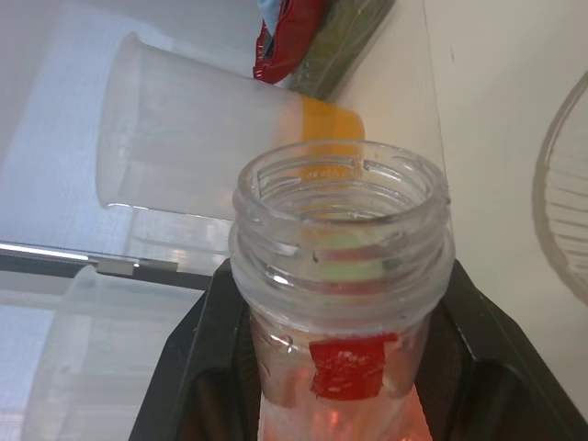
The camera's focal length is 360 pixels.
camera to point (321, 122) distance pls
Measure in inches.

About 14.9in

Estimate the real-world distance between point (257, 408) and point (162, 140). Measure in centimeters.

About 29.6cm

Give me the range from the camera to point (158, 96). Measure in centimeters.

About 32.7cm

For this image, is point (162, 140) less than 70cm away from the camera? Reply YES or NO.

YES

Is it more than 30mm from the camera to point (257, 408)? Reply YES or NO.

YES

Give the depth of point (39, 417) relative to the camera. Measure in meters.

About 0.269m

